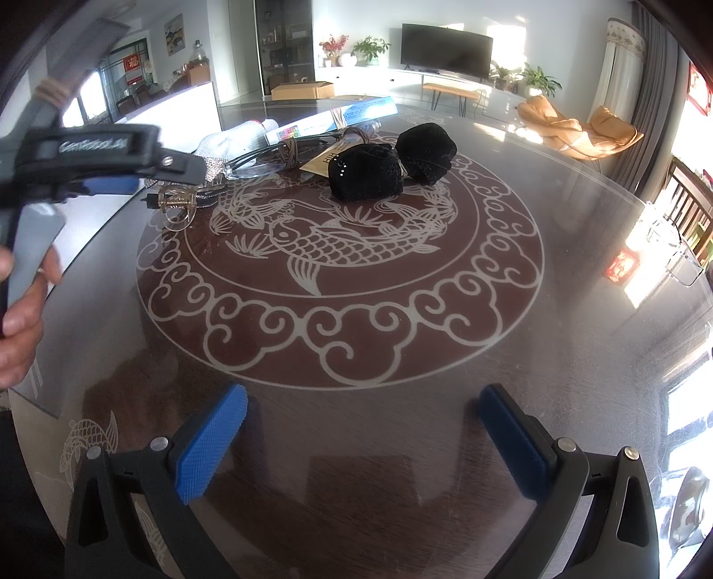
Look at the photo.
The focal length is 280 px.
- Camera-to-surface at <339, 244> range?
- The camera is 17.1cm from the surface at <339, 244>.
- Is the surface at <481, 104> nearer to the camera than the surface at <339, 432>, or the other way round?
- The surface at <339, 432>, it seems.
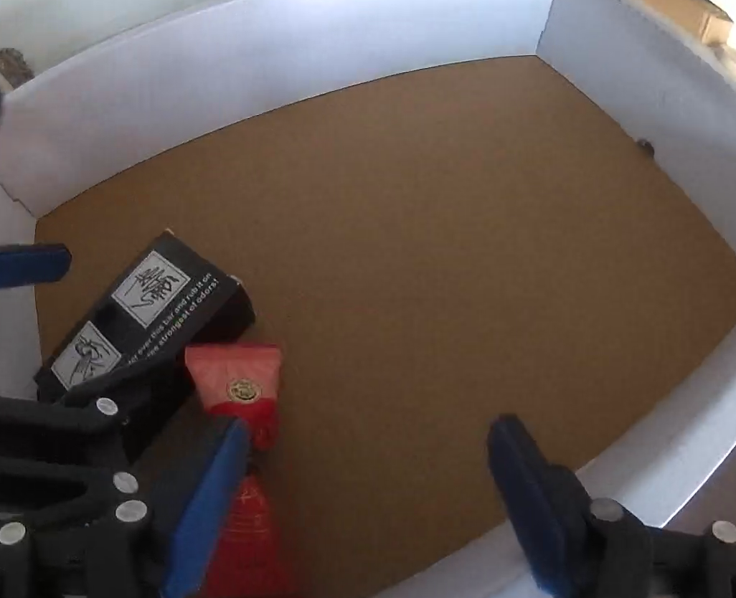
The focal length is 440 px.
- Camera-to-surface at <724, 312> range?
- The camera is 22.8cm from the surface at <724, 312>.
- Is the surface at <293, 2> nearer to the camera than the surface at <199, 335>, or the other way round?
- The surface at <199, 335>, it seems.
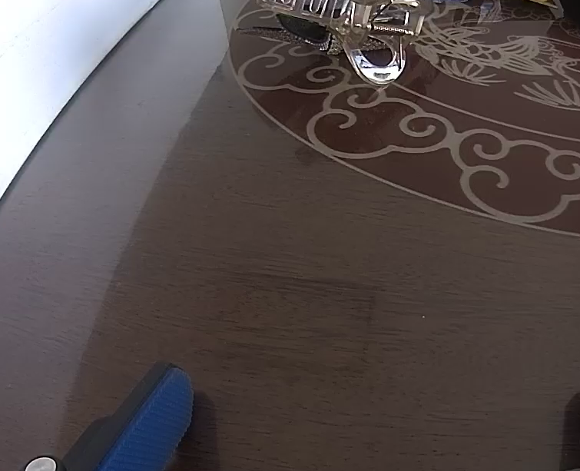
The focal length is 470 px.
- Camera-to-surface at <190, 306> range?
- The camera is 14.0cm from the surface at <190, 306>.
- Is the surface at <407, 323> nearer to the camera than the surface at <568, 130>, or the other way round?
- The surface at <407, 323>, it seems.
